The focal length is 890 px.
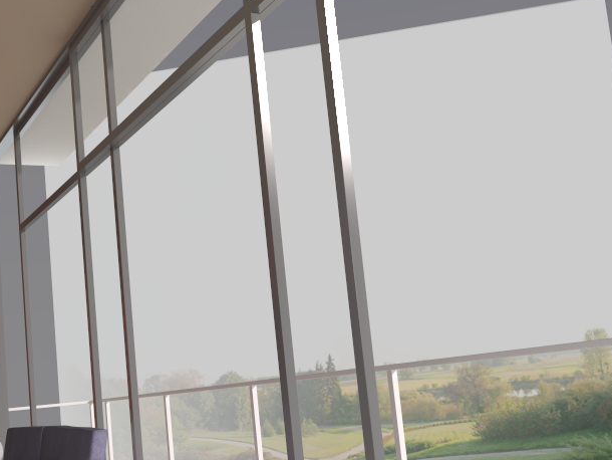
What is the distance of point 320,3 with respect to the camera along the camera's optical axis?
9.49 ft

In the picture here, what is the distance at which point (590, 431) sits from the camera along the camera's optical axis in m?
22.3

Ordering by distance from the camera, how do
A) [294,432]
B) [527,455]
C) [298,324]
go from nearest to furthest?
[294,432] < [527,455] < [298,324]

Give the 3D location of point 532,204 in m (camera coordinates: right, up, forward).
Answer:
(5.87, 0.66, 23.41)

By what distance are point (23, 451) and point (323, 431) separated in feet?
63.7

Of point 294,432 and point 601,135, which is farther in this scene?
point 601,135

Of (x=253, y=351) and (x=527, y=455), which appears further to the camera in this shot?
(x=253, y=351)

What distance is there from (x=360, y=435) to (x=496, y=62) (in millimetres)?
10517

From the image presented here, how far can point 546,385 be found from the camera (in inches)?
892

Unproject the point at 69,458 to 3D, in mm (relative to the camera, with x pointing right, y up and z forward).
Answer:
(-1015, -981, 3755)

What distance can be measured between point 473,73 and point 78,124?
20.2m

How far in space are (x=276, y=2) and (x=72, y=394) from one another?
23.1 m

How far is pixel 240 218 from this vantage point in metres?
24.6

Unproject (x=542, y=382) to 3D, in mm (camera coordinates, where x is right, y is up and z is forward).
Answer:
(5993, -3863, 22671)

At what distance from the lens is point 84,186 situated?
5095 mm

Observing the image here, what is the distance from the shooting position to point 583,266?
2295 cm

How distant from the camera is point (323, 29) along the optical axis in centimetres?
288

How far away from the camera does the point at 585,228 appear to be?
75.8ft

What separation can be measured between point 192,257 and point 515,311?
881 centimetres

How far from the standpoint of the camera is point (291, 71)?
2505 cm

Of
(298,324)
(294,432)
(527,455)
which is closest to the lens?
(294,432)

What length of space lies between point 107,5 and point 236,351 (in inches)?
785
